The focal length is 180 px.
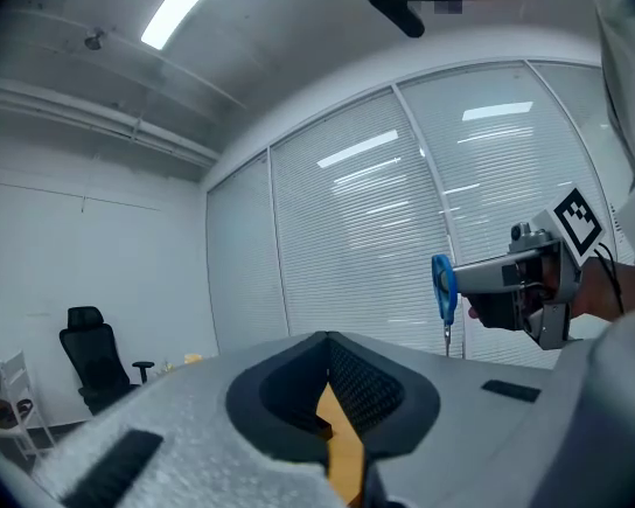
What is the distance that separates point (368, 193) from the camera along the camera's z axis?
98.2 centimetres

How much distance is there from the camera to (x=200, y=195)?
6.735ft

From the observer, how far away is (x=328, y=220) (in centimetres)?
111.0

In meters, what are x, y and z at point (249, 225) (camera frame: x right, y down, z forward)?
(-0.605, -0.245, 1.498)

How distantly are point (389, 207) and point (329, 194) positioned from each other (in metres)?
0.396

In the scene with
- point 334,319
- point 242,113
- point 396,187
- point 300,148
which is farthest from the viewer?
point 242,113

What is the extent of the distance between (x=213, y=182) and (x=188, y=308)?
4.918 ft

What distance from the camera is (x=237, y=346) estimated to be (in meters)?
1.574

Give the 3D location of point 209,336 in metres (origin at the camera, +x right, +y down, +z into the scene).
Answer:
(-1.252, 0.965, 1.781)

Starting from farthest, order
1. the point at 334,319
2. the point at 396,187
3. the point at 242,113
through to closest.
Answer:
the point at 242,113, the point at 334,319, the point at 396,187

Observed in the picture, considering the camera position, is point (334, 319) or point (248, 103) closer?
point (334, 319)

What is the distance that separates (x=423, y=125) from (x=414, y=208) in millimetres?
534

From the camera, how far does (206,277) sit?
193.1cm

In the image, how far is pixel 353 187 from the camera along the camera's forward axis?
103.0cm

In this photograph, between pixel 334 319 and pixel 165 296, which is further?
pixel 165 296

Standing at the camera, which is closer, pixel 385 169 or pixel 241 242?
pixel 385 169

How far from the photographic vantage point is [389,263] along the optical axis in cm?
91.3

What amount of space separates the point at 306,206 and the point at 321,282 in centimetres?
53.1

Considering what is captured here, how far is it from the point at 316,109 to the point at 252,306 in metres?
1.734

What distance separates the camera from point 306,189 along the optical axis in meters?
1.205

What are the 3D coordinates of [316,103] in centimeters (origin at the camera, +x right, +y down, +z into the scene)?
(-1.7, -124.9, 118.4)

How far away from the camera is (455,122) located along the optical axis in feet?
2.286

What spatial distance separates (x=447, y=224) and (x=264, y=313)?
55.01 inches
